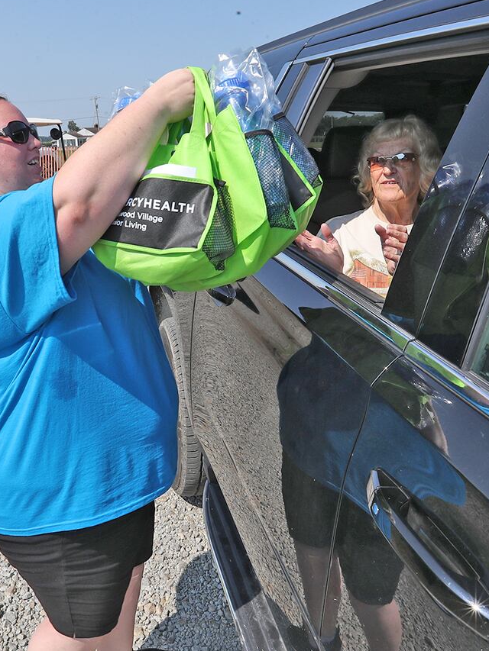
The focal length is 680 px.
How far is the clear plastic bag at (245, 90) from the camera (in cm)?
132.1
